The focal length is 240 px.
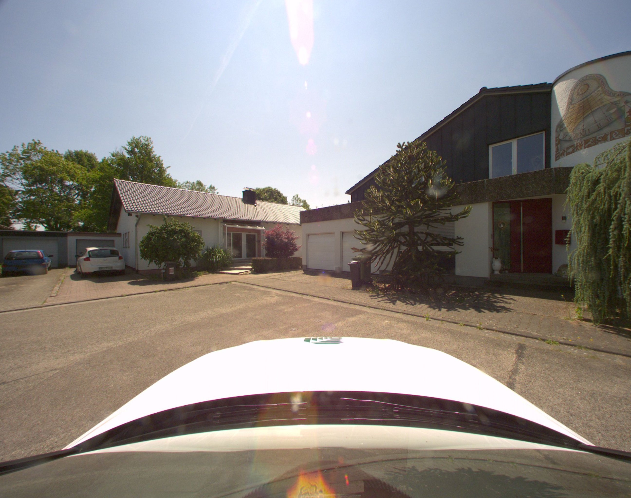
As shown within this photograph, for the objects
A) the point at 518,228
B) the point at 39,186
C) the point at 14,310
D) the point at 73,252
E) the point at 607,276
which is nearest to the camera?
the point at 607,276

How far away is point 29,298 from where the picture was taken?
25.3 ft

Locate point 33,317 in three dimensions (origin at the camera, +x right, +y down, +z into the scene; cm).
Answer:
(-661, 159, 545)

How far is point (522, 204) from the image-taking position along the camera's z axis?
810 cm

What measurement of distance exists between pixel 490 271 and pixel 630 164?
5485 millimetres

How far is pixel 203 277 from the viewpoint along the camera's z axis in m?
12.6

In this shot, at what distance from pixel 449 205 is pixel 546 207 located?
10.4ft

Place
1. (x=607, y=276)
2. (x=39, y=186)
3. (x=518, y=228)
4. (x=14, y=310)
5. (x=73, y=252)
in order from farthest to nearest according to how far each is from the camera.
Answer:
(x=39, y=186) → (x=73, y=252) → (x=518, y=228) → (x=14, y=310) → (x=607, y=276)

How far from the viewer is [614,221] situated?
3531 millimetres

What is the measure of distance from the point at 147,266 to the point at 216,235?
4.46 meters

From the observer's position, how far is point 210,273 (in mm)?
13906

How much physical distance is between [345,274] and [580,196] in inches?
335

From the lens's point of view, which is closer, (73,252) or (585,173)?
(585,173)

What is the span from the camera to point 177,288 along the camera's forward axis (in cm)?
951

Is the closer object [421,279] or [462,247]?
[421,279]

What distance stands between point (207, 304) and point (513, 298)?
26.8 feet

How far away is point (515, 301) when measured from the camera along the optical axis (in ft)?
19.3

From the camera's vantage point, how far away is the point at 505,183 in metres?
7.52

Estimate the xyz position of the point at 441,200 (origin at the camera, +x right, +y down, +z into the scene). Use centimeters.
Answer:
(374, -142, 724)

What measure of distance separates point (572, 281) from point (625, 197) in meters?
1.81

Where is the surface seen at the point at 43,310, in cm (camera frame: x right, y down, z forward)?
(-720, 163, 616)

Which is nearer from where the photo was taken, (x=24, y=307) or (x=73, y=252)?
(x=24, y=307)

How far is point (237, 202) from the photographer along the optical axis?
21.7 meters
